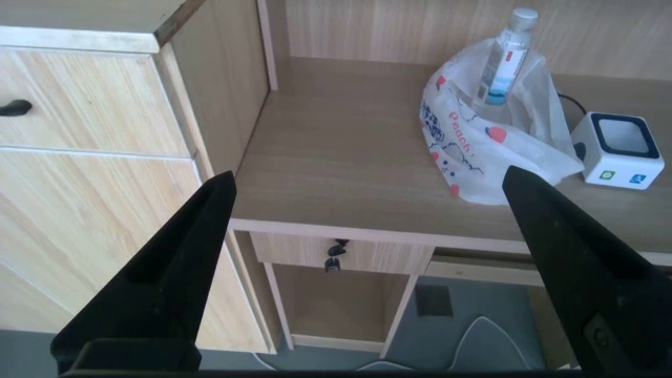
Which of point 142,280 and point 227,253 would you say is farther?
point 227,253

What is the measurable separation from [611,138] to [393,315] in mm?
536

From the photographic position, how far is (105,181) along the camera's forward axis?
43.9 cm

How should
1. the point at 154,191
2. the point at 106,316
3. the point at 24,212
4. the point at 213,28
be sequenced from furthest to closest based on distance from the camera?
the point at 24,212, the point at 154,191, the point at 213,28, the point at 106,316

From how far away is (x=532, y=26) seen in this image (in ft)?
1.666

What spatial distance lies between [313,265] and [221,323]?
347 mm

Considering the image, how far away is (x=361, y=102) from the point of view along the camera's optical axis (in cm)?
64.7

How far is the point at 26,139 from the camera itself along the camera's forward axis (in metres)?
0.393

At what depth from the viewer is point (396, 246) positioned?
51.8cm

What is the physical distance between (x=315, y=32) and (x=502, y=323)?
1007 millimetres

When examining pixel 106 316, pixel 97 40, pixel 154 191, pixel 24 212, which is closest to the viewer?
pixel 106 316

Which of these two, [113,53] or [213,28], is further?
[213,28]

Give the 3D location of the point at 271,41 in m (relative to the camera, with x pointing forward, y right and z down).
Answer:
(0.598, -0.113, -0.272)

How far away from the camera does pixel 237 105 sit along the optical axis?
511 mm

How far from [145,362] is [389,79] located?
0.700 metres

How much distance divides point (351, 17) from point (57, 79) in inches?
19.99

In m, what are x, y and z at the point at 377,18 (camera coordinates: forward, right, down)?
(0.667, 0.078, -0.349)

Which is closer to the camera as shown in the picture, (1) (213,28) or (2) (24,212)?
(1) (213,28)

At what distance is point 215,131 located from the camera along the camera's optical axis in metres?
0.441

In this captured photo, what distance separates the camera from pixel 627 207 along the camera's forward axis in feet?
1.688

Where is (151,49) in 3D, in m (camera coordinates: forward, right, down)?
(0.302, -0.162, -0.131)

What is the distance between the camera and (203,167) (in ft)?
1.396

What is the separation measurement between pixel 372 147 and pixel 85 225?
0.455m
